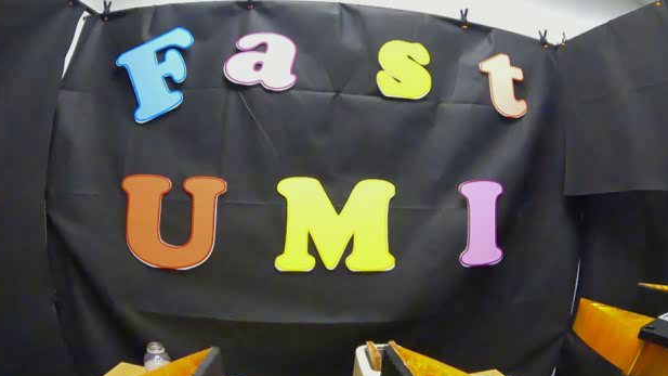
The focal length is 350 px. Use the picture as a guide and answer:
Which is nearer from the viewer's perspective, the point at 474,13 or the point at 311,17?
the point at 311,17

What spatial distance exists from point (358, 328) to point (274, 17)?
1145mm

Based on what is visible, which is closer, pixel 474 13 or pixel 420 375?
pixel 420 375

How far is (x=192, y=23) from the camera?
0.973 meters

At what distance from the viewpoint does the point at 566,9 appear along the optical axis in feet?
3.952

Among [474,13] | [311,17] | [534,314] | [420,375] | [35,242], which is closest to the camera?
[420,375]

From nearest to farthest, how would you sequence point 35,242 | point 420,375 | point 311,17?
point 420,375 < point 35,242 < point 311,17

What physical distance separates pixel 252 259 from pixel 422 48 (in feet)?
3.099

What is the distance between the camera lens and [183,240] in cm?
88.0

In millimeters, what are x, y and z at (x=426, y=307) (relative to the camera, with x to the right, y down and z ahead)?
(275, 394, 937)

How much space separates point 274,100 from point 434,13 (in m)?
0.775

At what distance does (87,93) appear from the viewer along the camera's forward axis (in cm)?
86.2

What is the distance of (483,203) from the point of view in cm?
98.8

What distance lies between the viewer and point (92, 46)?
34.83 inches

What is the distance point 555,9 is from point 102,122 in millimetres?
1978

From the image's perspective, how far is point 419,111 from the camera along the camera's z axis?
3.392ft

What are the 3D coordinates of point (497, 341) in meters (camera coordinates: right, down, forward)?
(0.510, 0.525, 0.877)

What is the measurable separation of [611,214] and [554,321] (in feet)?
1.445

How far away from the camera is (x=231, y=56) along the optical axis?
0.982m

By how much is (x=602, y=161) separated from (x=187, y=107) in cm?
139.5

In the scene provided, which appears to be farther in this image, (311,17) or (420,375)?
(311,17)

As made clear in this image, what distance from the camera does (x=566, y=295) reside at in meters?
0.877

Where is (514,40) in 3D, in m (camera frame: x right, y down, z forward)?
(0.705, -0.649, 1.093)
